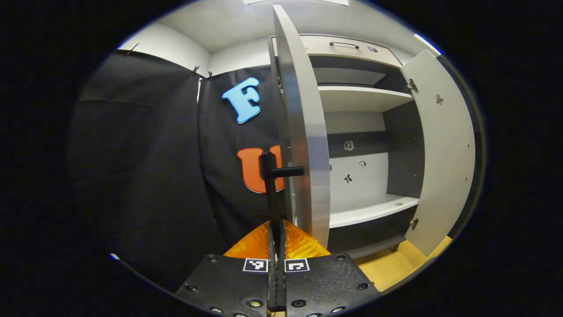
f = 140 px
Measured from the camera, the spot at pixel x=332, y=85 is 22.4 inches away.
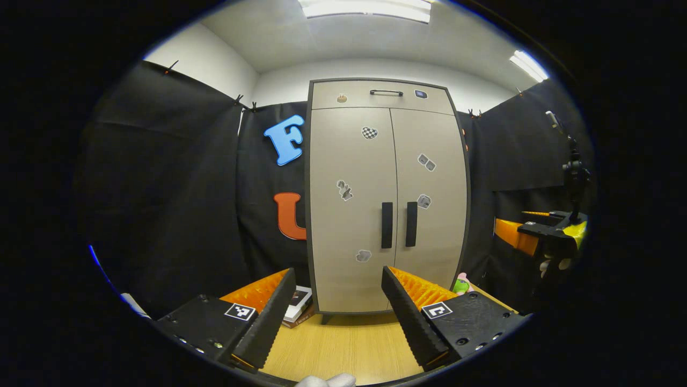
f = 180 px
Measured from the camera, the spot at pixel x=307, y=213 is 19.0 inches away.
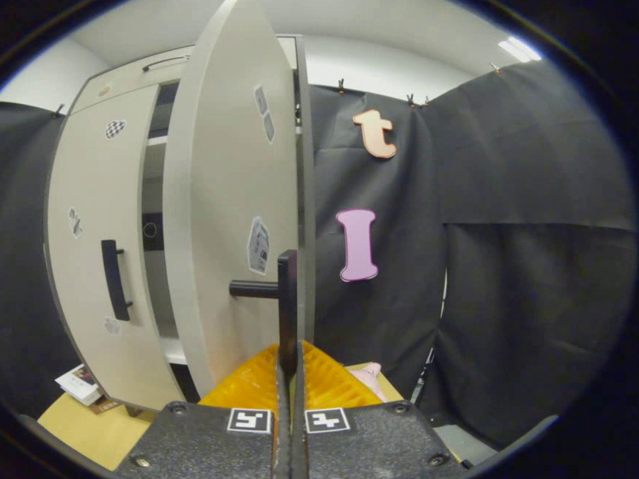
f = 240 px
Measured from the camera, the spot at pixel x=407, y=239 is 39.1 inches away.
